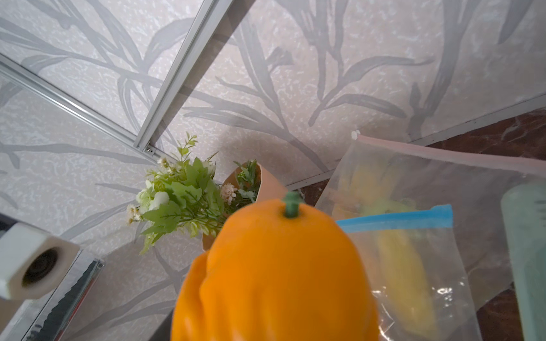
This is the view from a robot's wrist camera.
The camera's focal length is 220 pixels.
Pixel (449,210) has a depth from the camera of 15 cm.
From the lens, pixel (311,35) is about 33 cm away.
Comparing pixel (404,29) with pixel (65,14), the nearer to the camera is pixel (404,29).
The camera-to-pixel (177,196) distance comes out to 38 cm.
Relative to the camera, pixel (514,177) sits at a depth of 22 cm.
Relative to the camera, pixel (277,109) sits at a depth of 45 cm.
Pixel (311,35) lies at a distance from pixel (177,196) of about 33 cm.
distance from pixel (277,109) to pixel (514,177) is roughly 34 cm
